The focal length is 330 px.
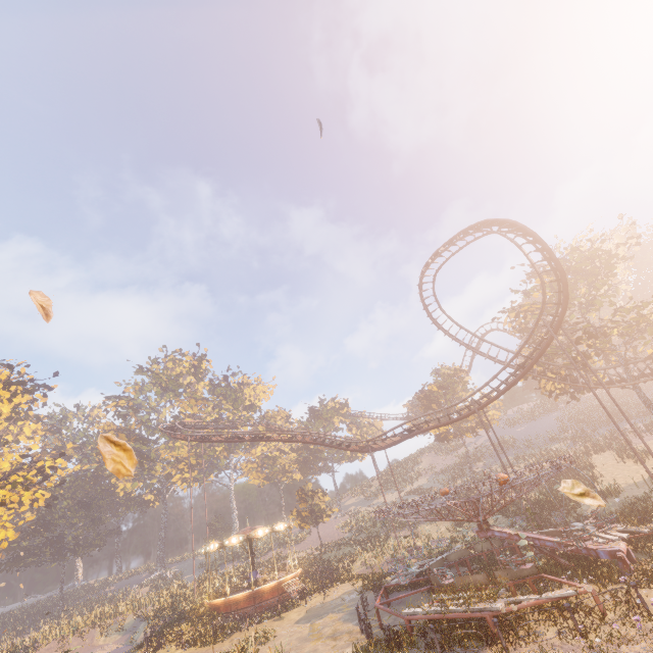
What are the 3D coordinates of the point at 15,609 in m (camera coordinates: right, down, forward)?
(-52.99, 48.29, 55.69)

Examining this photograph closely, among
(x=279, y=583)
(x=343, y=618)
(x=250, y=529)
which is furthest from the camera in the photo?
(x=250, y=529)

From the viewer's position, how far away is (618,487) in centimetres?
2389

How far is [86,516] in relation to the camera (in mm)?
52188

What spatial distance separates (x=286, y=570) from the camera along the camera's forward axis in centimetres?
2745

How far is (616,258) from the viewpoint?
30578 mm

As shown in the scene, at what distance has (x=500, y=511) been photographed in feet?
92.0

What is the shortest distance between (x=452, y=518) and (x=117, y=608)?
129ft

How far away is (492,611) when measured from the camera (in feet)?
33.0

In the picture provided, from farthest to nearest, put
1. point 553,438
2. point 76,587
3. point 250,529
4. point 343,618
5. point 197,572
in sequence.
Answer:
point 76,587, point 197,572, point 553,438, point 250,529, point 343,618

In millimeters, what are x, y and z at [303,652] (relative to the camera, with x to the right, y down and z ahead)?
(-955, 13565, 13586)

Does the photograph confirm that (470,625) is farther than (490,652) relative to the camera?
Yes

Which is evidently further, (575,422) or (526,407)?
(526,407)

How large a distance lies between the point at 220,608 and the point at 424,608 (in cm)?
2069

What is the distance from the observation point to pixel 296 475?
7150 cm

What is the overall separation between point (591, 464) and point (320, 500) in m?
30.1

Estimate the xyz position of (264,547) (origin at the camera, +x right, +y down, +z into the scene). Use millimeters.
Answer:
(-9500, 33997, 50250)

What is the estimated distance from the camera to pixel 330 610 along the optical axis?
18906mm

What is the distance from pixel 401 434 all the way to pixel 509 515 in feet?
34.5

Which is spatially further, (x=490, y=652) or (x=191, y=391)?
(x=191, y=391)

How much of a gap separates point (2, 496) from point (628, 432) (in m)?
59.6

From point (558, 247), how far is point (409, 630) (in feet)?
109

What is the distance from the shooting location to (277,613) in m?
20.7
